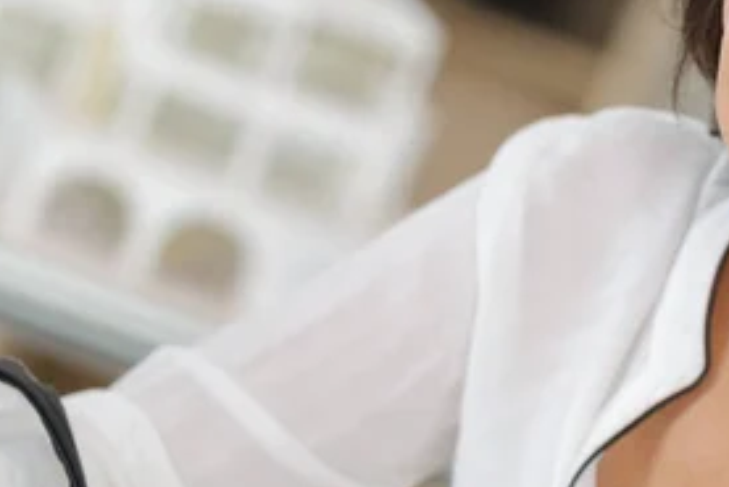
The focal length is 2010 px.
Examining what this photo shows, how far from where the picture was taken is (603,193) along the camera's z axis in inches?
48.3

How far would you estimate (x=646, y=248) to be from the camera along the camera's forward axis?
121cm

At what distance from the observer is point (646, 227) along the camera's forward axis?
1.22 m

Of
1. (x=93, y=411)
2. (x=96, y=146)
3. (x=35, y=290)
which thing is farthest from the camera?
(x=96, y=146)

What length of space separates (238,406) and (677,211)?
29 cm

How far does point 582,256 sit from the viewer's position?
1215 millimetres

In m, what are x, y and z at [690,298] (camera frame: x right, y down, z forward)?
(0.19, 0.03, 1.17)

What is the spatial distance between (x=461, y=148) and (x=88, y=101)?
2.17 ft

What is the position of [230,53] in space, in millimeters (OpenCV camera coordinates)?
(-224, -317, 3372)

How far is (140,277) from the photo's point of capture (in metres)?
3.28

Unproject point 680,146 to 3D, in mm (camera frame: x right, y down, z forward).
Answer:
(198, -61, 1252)

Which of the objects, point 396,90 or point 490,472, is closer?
point 490,472

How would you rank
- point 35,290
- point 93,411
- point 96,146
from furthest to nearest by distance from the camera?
point 96,146 → point 35,290 → point 93,411

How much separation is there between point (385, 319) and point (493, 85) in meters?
2.38

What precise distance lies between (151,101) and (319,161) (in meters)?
0.30

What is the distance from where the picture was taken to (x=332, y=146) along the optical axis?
11.2ft

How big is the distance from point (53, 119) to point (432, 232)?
7.85 ft

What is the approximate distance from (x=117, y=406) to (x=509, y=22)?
2384 mm

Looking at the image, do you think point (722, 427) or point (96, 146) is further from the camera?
point (96, 146)

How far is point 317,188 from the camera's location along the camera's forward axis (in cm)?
342

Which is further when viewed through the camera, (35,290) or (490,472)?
(35,290)

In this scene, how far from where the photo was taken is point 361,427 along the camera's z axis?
120cm

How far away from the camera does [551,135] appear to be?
1.22 m
